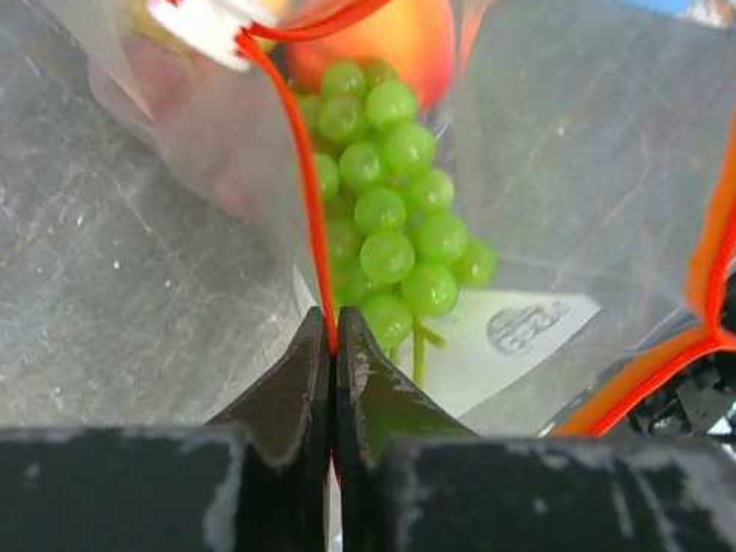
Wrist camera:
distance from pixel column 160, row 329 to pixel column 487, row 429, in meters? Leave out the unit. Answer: 0.201
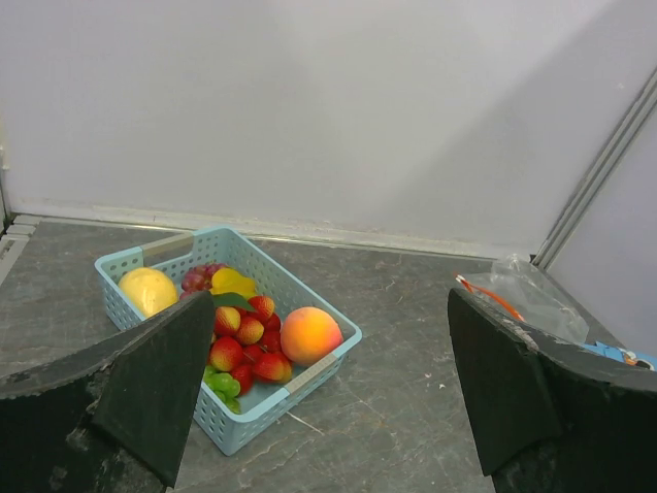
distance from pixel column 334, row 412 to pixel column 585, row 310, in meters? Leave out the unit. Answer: 0.707
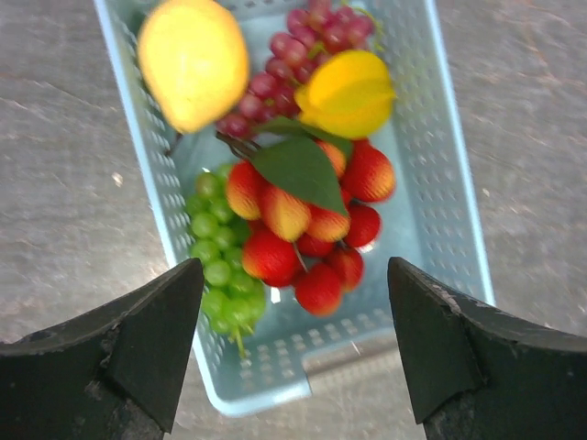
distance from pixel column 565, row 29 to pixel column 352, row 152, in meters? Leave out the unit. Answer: 0.274
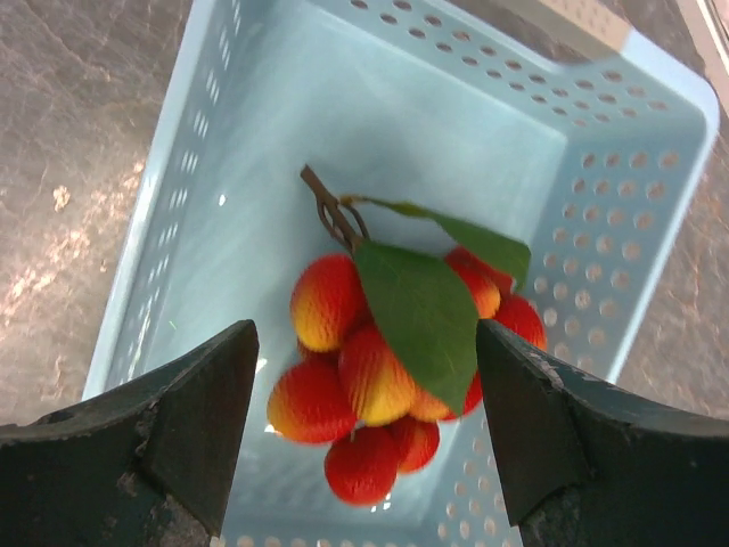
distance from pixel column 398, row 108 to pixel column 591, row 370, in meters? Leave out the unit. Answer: 0.167
